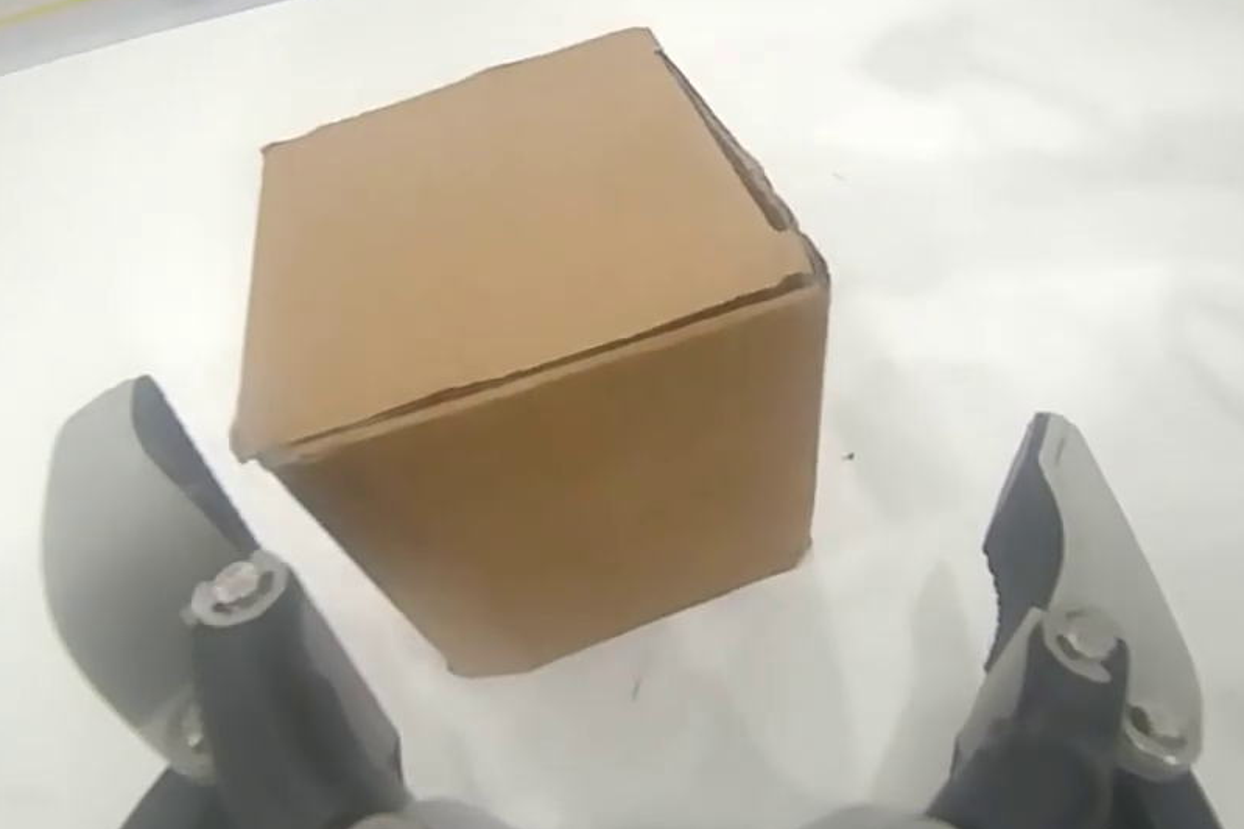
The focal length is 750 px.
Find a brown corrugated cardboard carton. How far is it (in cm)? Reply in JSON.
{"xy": [541, 317], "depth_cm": 9.9}
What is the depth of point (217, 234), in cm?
26.5
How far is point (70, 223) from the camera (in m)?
0.283
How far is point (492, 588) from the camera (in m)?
0.124
